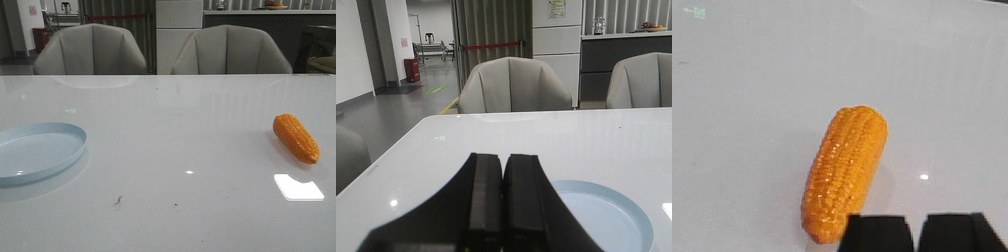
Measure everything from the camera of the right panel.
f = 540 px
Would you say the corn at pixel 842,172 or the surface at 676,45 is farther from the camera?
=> The farther one is the surface at 676,45.
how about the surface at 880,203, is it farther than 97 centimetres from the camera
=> no
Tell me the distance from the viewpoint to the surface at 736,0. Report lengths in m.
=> Close to 0.737 metres.
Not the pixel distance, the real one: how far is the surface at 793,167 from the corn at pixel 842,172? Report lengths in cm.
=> Just about 7.5 centimetres.
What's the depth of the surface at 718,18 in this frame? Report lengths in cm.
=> Estimated at 67.7 centimetres.
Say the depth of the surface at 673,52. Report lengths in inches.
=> The surface at 673,52 sits about 22.9 inches away.
